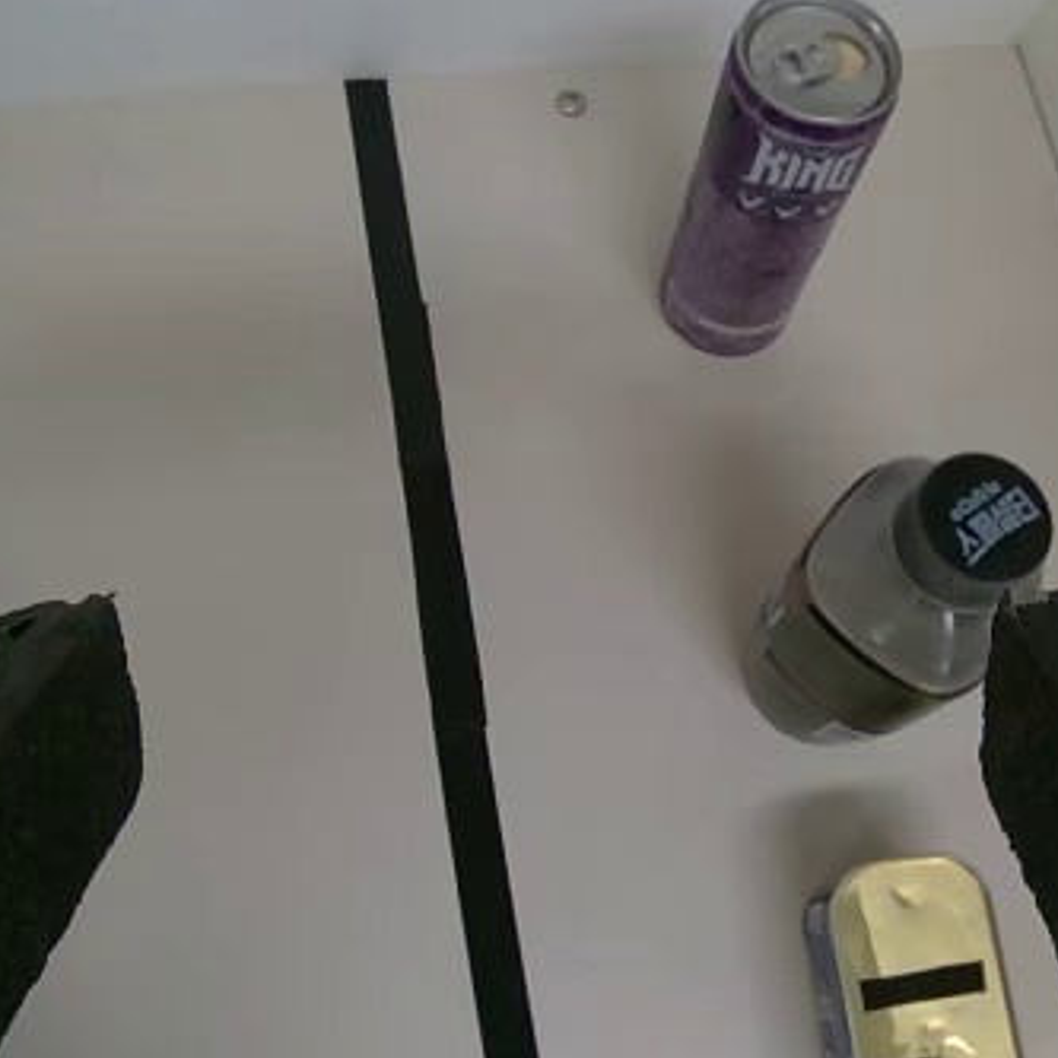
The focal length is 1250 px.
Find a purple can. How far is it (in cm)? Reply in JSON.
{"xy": [814, 61], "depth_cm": 39.5}
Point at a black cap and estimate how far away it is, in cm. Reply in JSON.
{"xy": [976, 519], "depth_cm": 33.2}
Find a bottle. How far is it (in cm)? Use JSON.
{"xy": [878, 630], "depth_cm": 36.0}
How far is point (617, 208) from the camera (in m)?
0.545
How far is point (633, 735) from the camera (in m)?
0.467
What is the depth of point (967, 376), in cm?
54.2
